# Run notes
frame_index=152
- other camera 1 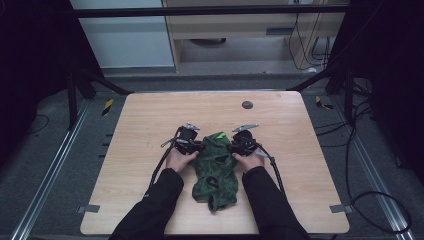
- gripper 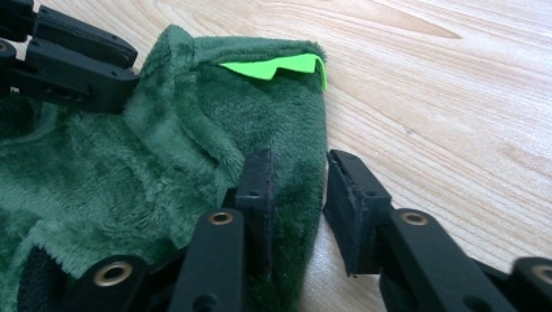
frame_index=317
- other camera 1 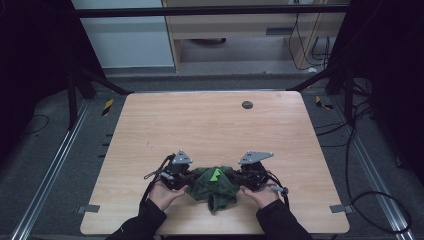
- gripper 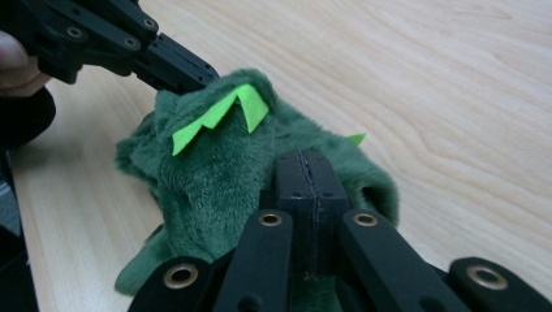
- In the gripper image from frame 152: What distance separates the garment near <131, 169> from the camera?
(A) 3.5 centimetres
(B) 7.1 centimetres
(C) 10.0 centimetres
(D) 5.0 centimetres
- (C)
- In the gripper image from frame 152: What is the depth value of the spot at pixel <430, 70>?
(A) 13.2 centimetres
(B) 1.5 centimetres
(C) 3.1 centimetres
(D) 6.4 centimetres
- (A)
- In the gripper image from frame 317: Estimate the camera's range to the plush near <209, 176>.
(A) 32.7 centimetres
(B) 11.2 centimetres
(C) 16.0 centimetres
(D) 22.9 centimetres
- (B)
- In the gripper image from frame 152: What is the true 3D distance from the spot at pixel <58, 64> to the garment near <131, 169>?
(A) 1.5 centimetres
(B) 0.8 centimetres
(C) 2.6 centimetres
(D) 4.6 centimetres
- (D)
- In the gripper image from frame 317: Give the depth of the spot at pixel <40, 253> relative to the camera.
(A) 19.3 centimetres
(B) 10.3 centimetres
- (A)
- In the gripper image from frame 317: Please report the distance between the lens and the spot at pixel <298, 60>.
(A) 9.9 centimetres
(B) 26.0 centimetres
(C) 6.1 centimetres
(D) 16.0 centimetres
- (B)
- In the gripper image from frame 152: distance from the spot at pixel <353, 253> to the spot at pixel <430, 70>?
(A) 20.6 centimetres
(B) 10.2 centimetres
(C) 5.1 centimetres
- (B)
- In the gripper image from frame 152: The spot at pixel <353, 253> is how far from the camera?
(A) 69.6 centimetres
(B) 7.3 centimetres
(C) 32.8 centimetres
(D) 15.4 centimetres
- (B)
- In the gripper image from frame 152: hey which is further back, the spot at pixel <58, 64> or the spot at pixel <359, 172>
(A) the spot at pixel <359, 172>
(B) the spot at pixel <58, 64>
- (B)
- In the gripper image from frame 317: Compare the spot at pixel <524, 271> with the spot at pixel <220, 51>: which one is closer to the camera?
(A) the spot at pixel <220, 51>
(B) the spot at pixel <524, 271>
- (B)
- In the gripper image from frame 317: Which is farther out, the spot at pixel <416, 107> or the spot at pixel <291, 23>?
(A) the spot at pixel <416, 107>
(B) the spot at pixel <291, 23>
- (B)
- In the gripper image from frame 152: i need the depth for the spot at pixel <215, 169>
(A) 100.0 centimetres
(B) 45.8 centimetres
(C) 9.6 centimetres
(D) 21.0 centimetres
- (C)
